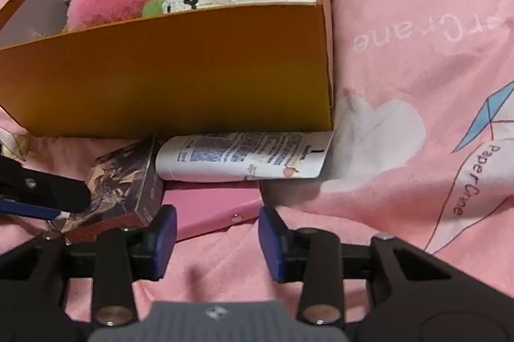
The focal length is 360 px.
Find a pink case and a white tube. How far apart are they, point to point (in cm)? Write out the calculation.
Pink case: at (210, 209), depth ≈ 21.2 cm
White tube: at (244, 162), depth ≈ 21.2 cm
Difference in the image plane ≈ 3.5 cm
Depth difference = 21.2 - 21.2 = 0.0 cm
Distance = sqrt(difference in the image plane^2 + depth difference^2) = sqrt(3.5^2 + 0.0^2) = 3.5 cm
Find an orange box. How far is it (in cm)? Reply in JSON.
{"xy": [149, 86], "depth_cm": 23.0}
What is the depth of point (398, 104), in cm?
20.2
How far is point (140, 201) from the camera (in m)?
0.20
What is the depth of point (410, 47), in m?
0.21
